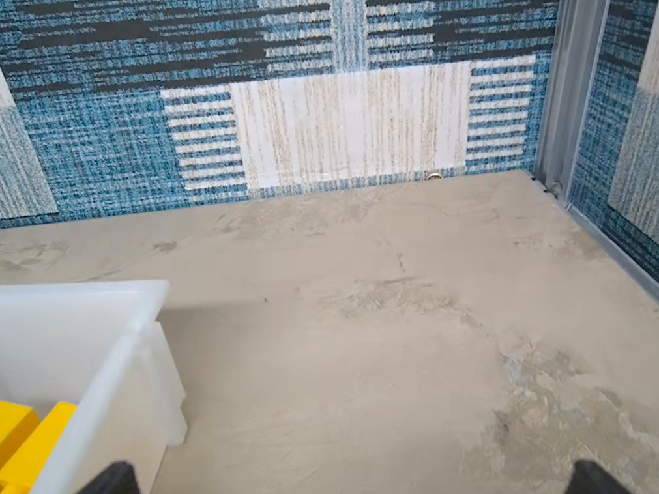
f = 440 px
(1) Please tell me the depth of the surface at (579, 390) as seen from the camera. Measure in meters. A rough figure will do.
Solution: 0.25 m
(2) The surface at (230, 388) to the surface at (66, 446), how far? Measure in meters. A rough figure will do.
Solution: 0.12 m
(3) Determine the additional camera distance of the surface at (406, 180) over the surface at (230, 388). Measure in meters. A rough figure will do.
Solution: 0.24 m
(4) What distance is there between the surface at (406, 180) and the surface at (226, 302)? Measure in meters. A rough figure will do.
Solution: 0.27 m
